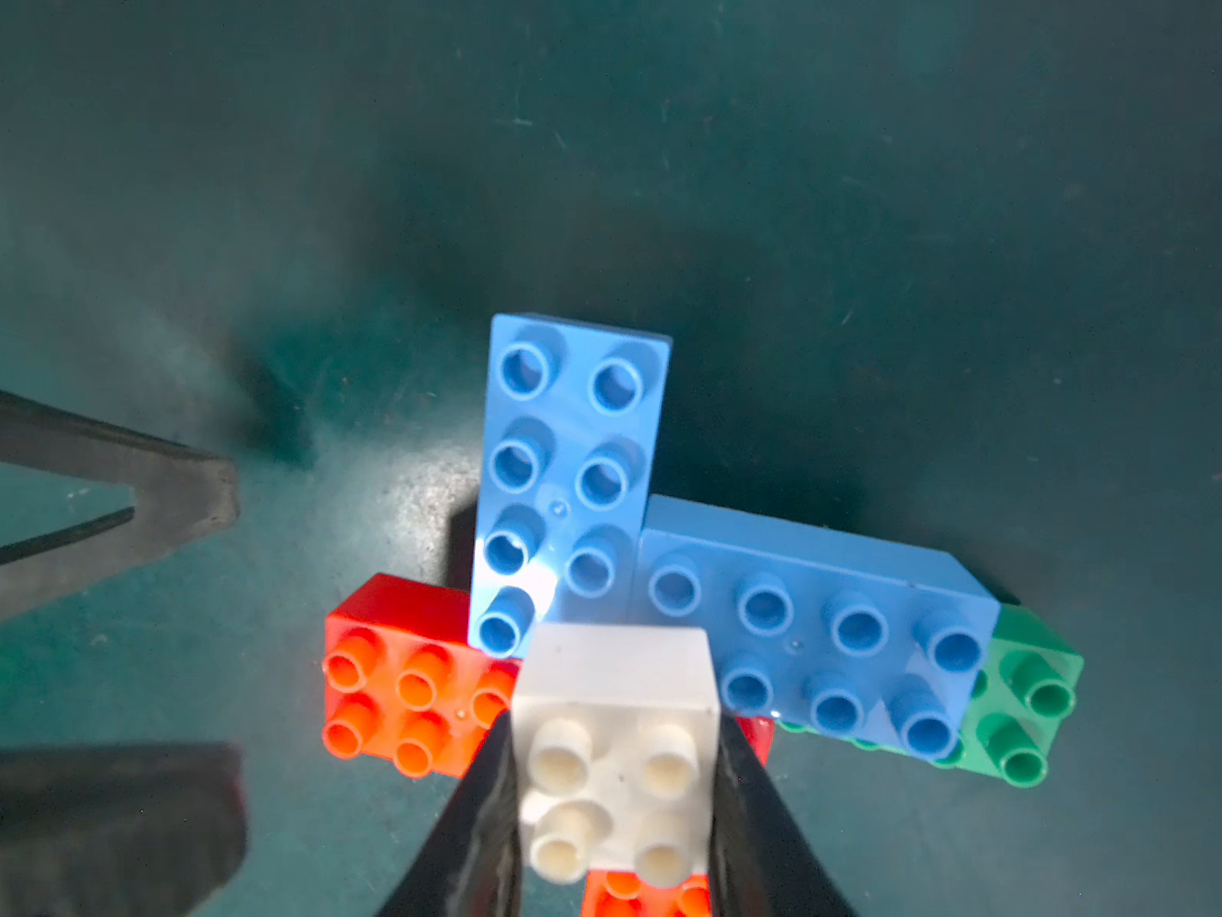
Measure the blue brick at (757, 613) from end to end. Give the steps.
Actual size ≈ 6.6 cm
Edge pixels: (633, 584), (980, 666)
Size in pixels = √((980 - 633)² + (666 - 584)²) = 357 px
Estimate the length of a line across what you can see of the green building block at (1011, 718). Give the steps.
Actual size ≈ 3.3 cm
Edge pixels: (987, 774), (1051, 630)
Size in pixels = √((1051 - 987)² + (774 - 630)²) = 158 px
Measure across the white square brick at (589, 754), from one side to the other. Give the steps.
Actual size ≈ 3.1 cm
Edge pixels: (514, 751), (714, 759)
Size in pixels = √((714 - 514)² + (759 - 751)²) = 200 px
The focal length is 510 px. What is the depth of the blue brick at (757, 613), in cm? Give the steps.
Depth = focal length × actual size / size in pixels = 510 × 6.6 / 357 = 9.4 cm
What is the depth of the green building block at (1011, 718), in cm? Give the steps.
Depth = focal length × actual size / size in pixels = 510 × 3.3 / 158 = 10.7 cm
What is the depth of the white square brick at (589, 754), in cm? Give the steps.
Depth = focal length × actual size / size in pixels = 510 × 3.1 / 200 = 7.9 cm
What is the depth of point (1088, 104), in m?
0.11
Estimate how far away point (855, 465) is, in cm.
12.8
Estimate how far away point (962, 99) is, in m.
0.11
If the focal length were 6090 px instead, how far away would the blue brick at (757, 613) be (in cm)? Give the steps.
Depth = focal length × actual size / size in pixels = 6090 × 6.6 / 357 = 112.6 cm
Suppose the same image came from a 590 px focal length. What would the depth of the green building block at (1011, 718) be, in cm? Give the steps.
Depth = focal length × actual size / size in pixels = 590 × 3.3 / 158 = 12.3 cm
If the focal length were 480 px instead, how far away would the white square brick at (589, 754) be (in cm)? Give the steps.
Depth = focal length × actual size / size in pixels = 480 × 3.1 / 200 = 7.4 cm
